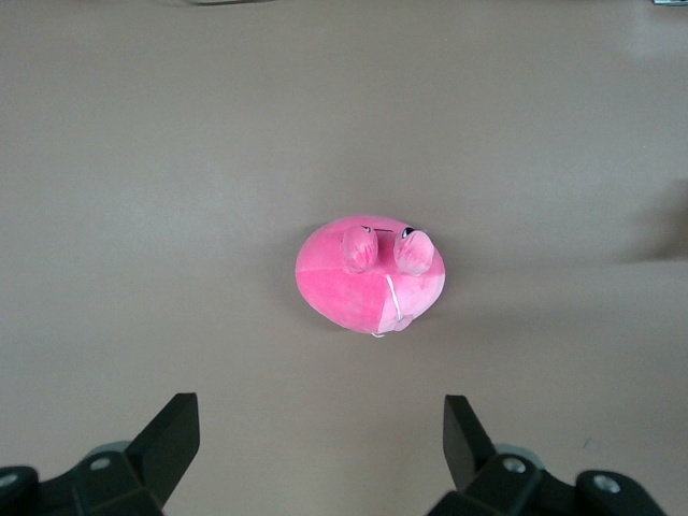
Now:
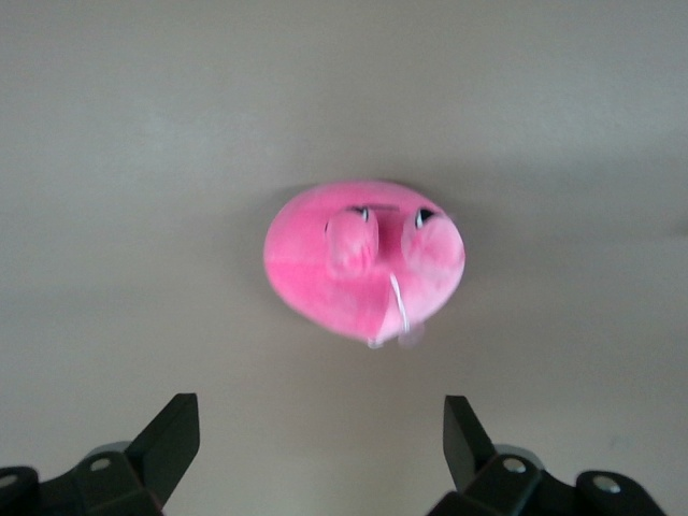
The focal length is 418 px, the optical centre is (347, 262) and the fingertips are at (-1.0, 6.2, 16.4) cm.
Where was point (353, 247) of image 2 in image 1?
[360, 247]
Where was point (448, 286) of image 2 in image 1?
[431, 288]
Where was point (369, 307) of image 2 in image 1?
[372, 301]
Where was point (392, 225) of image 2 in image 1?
[387, 241]
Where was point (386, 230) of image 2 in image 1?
[383, 245]
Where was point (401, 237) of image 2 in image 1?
[393, 248]
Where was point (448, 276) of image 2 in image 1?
[430, 278]
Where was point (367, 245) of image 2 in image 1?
[369, 247]
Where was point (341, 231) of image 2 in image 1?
[351, 236]
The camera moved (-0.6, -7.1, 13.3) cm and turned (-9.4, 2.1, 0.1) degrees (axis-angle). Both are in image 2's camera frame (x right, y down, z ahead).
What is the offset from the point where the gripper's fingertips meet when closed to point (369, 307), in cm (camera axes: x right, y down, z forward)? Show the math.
Same point in image 1: (372, 301)
Lens distortion: small
With the camera's turn undone = (372, 301) rotated by (9.4, -2.1, -0.1) degrees = (357, 232)
Shift in y = 232 - 307 = -75 px
Pixels from centre = 232 - 262 = -30 px
Depth = (focal length * move down - pixels from centre * move ahead) / shift = (418 * (-7.1) - (-30) * 13.3) / (-75) = (-2967.8 - (-399)) / (-75) = -2568.8 / (-75) = 34.3 cm
Right of the camera = (x - centre x) * depth / focal length = (369 - 347) * 34.3 / 418 = 1.8 cm
Down from the camera = (y - centre y) * depth / focal length = (307 - 262) * 34.3 / 418 = 3.7 cm
Offset = (right, down, depth) - fingertips = (1.8, 3.7, 34.3) - (-1.0, 6.2, 16.4) = (2.8, -2.5, 17.9) cm
Would the fingertips close on that exact spot? no
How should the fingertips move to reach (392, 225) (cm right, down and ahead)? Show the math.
Same point in image 1: (387, 241)
Lens distortion: small
With the camera's turn undone = (387, 241) rotated by (9.4, -2.1, -0.1) degrees = (372, 171)
Shift in y = 171 - 225 = -54 px
Pixels from centre = 171 - 262 = -91 px
Depth = (focal length * move down - pixels from centre * move ahead) / shift = (418 * (-7.1) - (-91) * 13.3) / (-54) = (-2967.8 - (-1210.3)) / (-54) = -1757.5 / (-54) = 32.5 cm
Right of the camera = (x - centre x) * depth / focal length = (392 - 347) * 32.5 / 418 = 3.5 cm
Down from the camera = (y - centre y) * depth / focal length = (225 - 262) * 32.5 / 418 = -2.9 cm
Offset = (right, down, depth) - fingertips = (3.5, -2.9, 32.5) - (-1.0, 6.2, 16.4) = (4.5, -9.1, 16.1) cm
Would the fingertips close on that exact spot? no
